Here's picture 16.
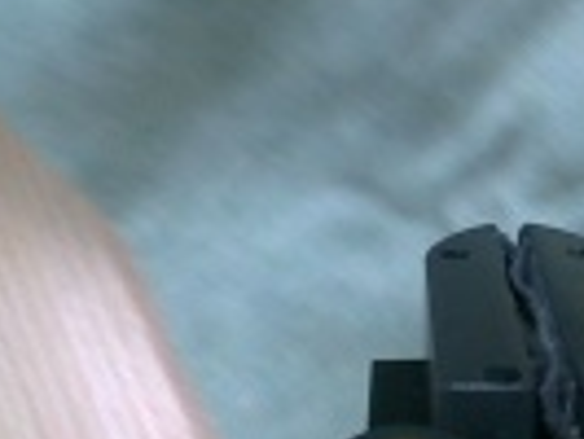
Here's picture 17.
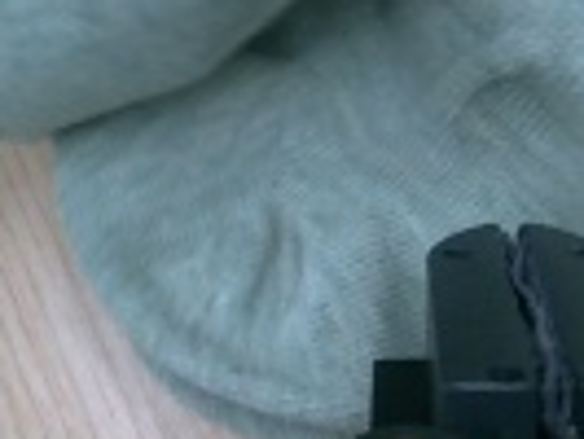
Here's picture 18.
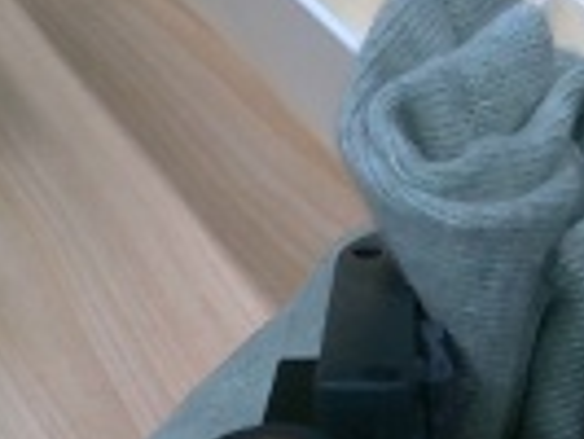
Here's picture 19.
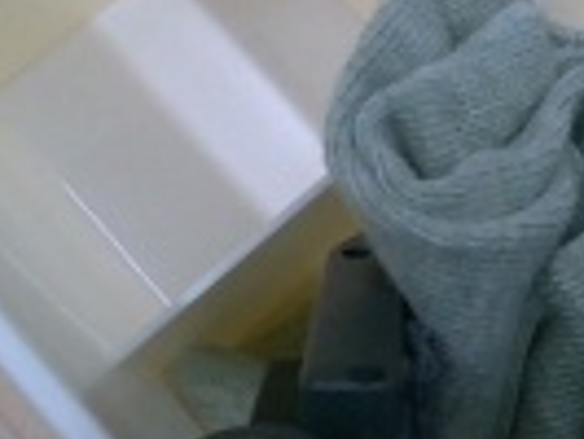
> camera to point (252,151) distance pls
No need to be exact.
6 in
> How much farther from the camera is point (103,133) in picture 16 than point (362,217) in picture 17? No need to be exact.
1 in
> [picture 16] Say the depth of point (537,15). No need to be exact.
5 in
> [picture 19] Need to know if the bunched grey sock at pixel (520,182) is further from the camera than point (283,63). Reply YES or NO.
NO
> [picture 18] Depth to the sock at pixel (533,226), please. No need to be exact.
3 in
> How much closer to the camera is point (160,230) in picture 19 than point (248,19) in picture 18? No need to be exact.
4 in
